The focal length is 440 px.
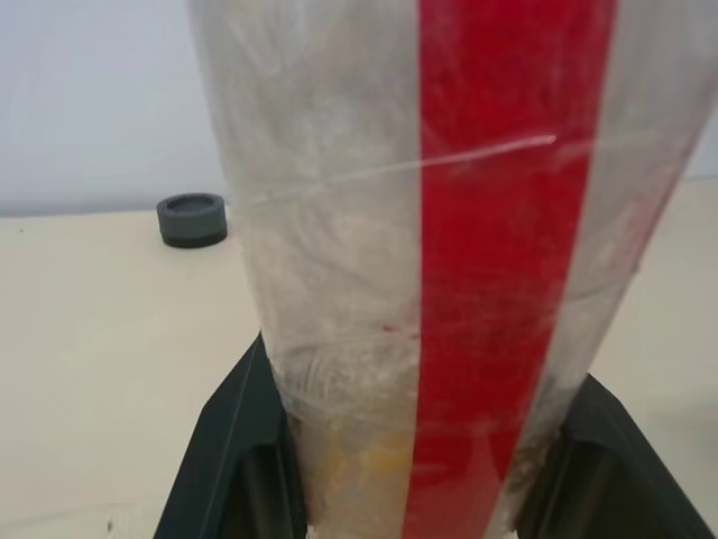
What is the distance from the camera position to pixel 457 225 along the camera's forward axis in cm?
7.1

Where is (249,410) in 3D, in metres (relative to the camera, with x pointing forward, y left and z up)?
(0.062, 0.015, -0.020)

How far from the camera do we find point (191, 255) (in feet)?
1.374

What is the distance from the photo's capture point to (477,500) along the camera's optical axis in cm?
6.5

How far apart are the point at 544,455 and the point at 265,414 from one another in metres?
0.042

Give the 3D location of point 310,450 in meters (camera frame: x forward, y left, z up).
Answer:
(0.065, 0.007, -0.026)

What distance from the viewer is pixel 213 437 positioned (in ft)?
0.197

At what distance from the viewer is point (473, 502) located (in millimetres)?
65

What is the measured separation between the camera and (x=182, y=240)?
0.419 meters

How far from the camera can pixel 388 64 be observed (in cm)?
9.7

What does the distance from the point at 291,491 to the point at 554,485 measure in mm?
38

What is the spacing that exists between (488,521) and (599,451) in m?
0.020

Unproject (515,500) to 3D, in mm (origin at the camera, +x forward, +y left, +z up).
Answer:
(67, -24, -35)

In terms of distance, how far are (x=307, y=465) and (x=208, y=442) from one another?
15 mm

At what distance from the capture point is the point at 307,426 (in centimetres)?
6.5

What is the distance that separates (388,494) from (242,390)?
26mm

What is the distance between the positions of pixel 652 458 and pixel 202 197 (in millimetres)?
457

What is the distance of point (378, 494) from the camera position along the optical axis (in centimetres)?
6.4
